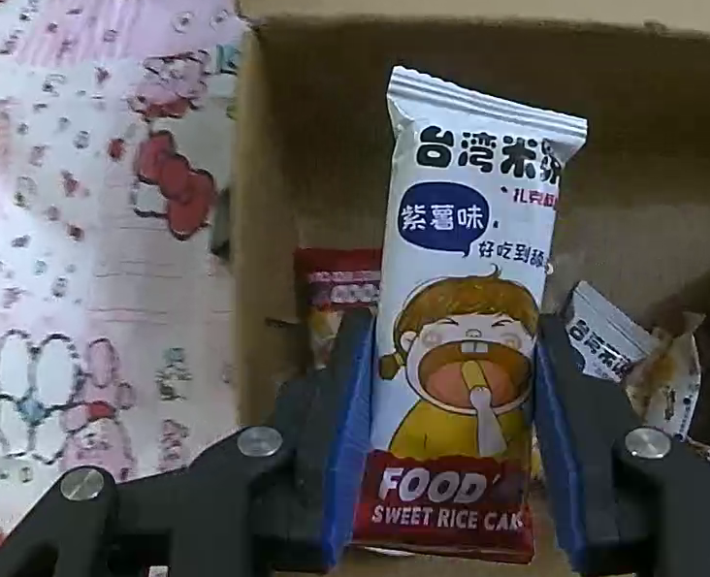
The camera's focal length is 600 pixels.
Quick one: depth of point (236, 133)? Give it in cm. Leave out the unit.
15.5
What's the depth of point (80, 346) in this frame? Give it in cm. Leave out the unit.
26.7
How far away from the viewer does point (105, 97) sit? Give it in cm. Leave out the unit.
31.1
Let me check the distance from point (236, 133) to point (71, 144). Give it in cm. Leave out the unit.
19.5
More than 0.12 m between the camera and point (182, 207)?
yes
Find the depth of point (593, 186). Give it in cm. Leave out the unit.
25.2
